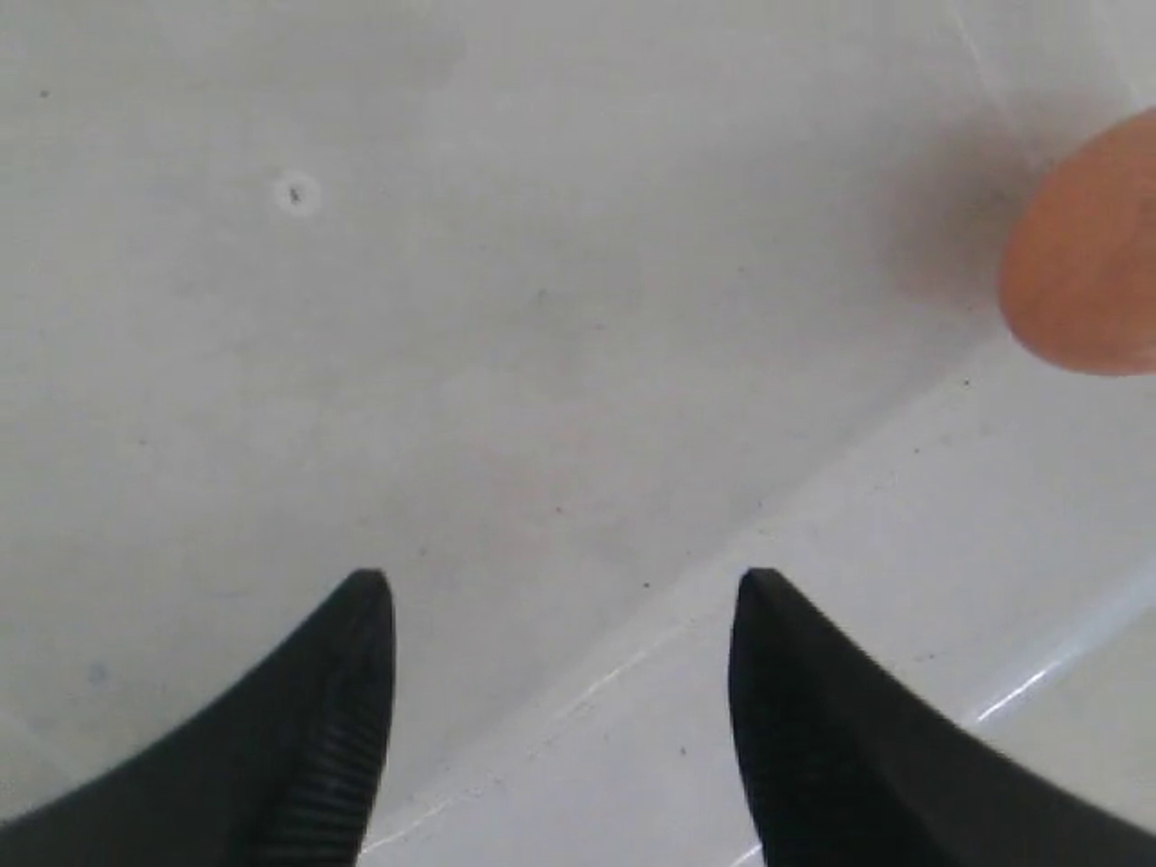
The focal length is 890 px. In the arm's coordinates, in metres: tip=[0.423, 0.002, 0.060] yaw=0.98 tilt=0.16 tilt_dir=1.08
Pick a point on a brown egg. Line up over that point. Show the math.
Brown egg: pixel (1077, 293)
Where the gripper would land: (519, 449)
Error right in the image: about 0.088 m
Error up in the image: about 0.039 m
Image right, in the arm's axes = (cos(yaw), sin(yaw)) = (cos(0.98), sin(0.98)) = (0.557, 0.830)
Image up, in the arm's axes = (-sin(yaw), cos(yaw)) = (-0.830, 0.557)
Move = error right * image right + error up * image up = 0.088 * (0.557, 0.830) + 0.039 * (-0.830, 0.557) = (0.017, 0.095) m
Target = tip + move = (0.423, 0.002) + (0.017, 0.095) = (0.440, 0.097) m
Distance to move = sqrt(0.017^2 + 0.095^2) = 0.097 m
Lined up before the move (within 0.02 m)? 0.097 >= 0.02, so no
